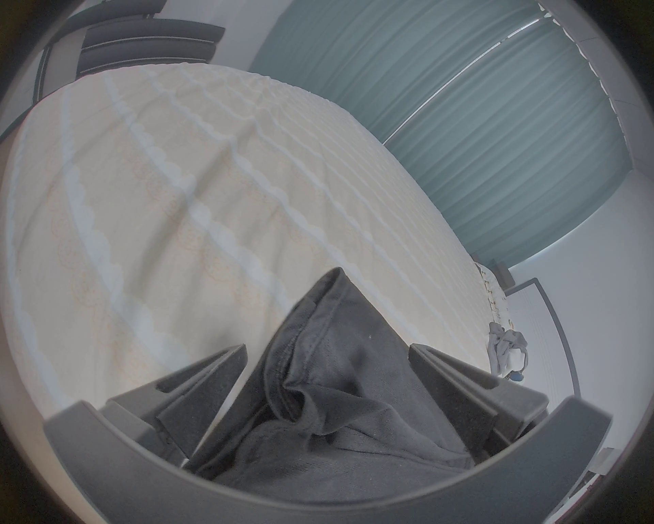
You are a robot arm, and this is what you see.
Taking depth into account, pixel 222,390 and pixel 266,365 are 3.3 cm apart.
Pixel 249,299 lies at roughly 11.0 cm from the camera.
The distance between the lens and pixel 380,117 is 112.4 cm.
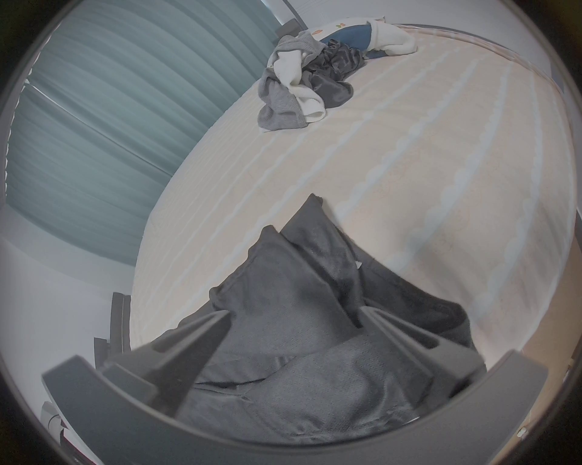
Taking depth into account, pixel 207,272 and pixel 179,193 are 55.0 cm apart.
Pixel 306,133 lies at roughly 24.6 cm from the camera.
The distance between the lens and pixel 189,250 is 32.8 cm.
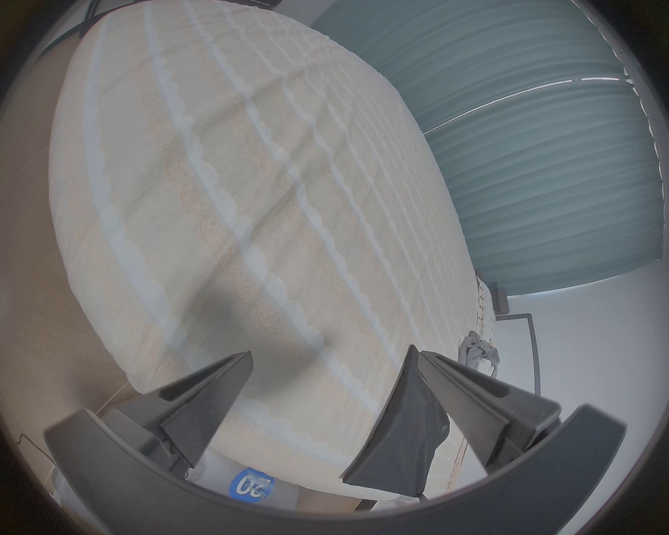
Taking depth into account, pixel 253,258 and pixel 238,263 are 1.3 cm apart.
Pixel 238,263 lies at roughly 12.2 cm from the camera.
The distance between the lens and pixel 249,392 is 10.9 cm.
